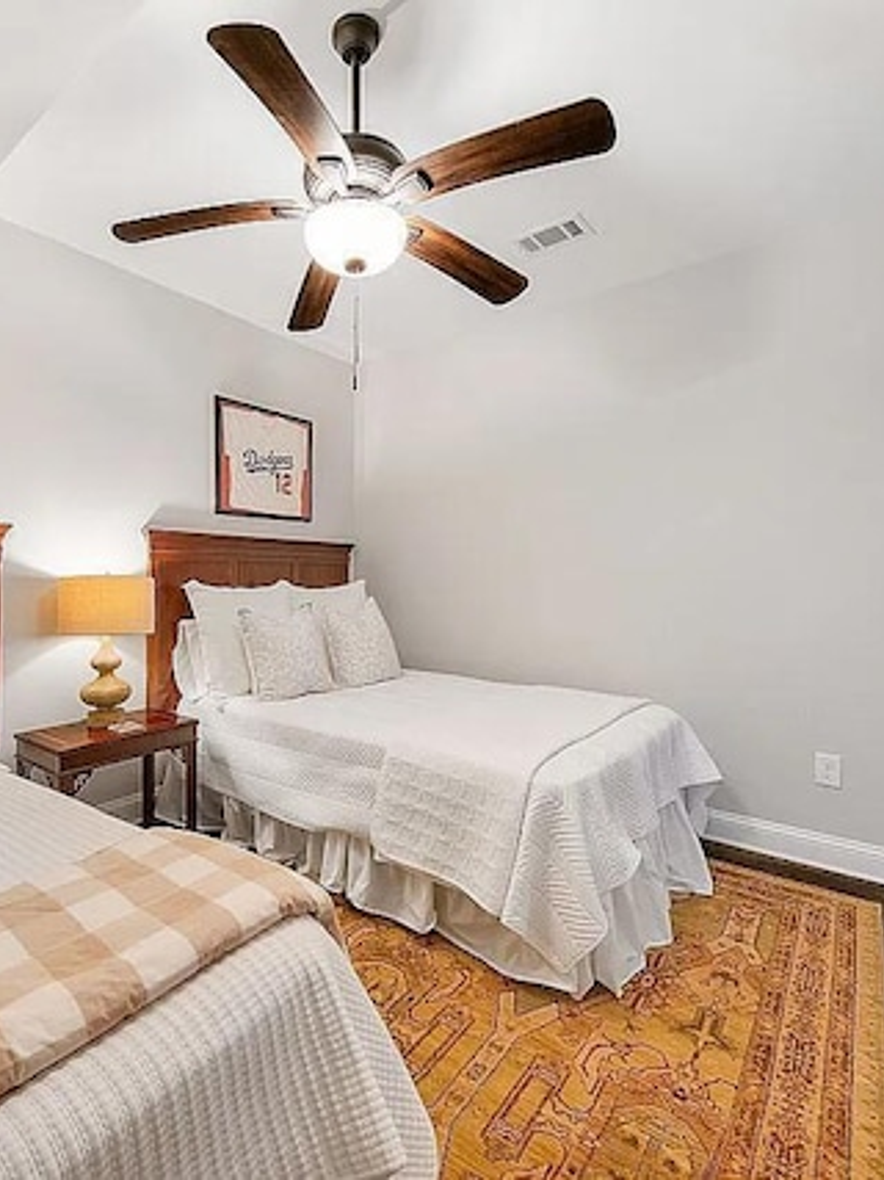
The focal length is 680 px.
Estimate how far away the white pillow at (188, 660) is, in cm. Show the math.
Endpoints: (184, 619), (193, 701)
Actual size: about 38.5 cm
Size in pixels = sqrt((193 - 184)^2 + (701 - 619)^2) = 82 px
Distance from the camera = focal length * actual size / size in pixels = 680 * 38.5 / 82 = 319.3 cm
